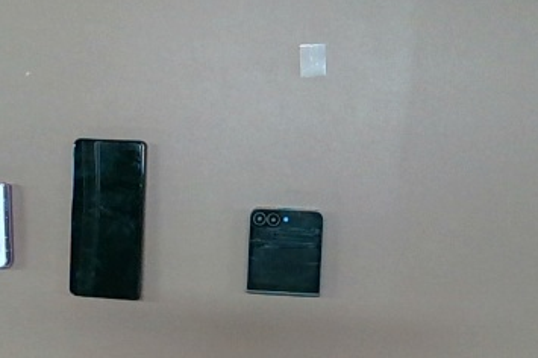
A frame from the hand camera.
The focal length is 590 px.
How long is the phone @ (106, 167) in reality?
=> Lengthwise, the phone @ (106, 167) comes in at around 155 millimetres.
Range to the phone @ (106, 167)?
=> The camera's distance to the phone @ (106, 167) comes out to 573 millimetres.
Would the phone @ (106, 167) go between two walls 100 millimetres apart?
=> Yes
